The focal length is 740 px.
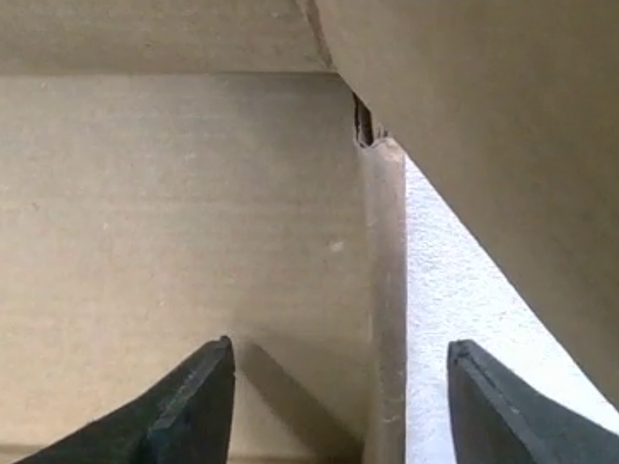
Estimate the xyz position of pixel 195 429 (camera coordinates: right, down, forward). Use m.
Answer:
(-0.016, 0.028, 0.108)

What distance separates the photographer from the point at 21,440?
18.2 centimetres

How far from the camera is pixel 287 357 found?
0.17 m

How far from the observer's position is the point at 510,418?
9.7 centimetres

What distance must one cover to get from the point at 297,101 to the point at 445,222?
4.6cm

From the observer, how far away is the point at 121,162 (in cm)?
16.4

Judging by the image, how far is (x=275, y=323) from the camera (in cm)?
16.8

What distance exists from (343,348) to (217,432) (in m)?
0.05

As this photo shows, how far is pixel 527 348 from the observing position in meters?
0.18

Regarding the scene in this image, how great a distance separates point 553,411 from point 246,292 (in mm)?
83

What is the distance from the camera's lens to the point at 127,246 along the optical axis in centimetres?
16.8

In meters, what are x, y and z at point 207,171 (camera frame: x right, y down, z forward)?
(-0.022, -0.013, 0.162)

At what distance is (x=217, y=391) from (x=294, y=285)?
0.04m

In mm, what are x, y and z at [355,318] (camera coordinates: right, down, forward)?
(10, 19, 164)

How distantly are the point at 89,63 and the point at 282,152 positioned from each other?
0.139 ft

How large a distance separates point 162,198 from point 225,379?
0.158ft

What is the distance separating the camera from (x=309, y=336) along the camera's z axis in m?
0.17

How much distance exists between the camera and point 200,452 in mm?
112
